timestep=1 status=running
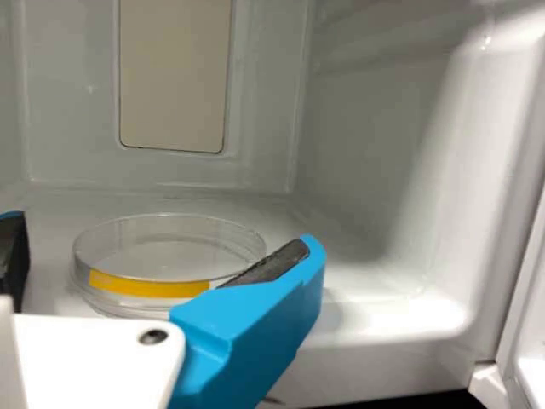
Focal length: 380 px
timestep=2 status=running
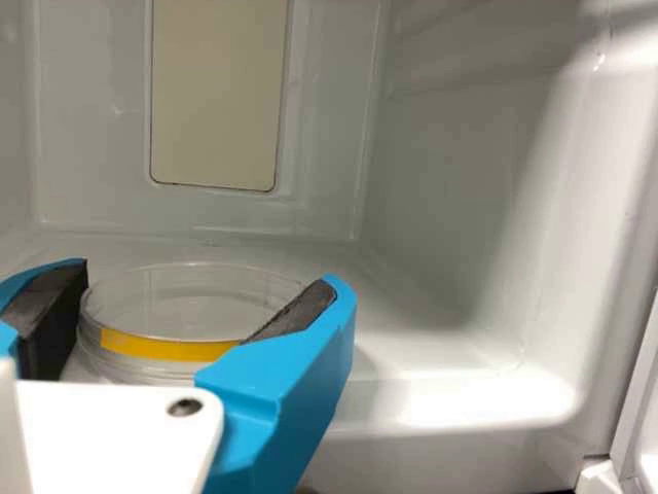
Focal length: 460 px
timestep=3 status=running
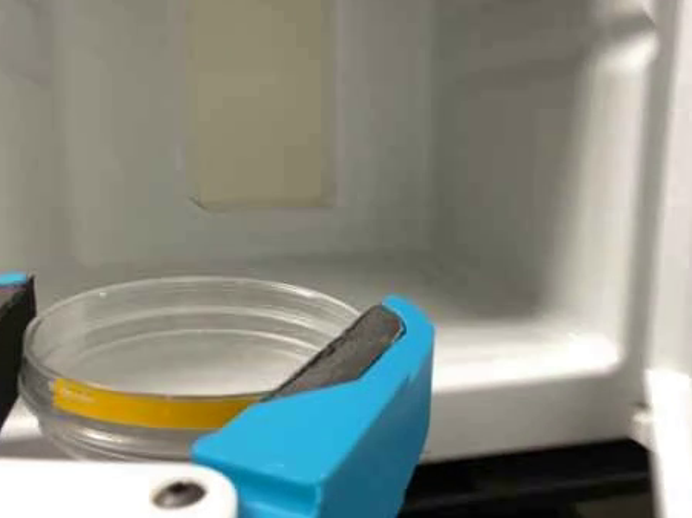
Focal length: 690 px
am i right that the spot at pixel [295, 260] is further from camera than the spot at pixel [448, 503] yes
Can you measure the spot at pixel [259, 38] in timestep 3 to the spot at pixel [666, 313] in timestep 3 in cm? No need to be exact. about 33 centimeters
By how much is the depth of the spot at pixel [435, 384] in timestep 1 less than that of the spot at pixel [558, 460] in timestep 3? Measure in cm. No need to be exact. 12 centimeters
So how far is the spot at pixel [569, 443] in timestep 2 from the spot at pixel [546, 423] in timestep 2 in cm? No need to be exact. about 1 centimeter
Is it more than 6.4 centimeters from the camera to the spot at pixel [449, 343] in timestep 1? yes
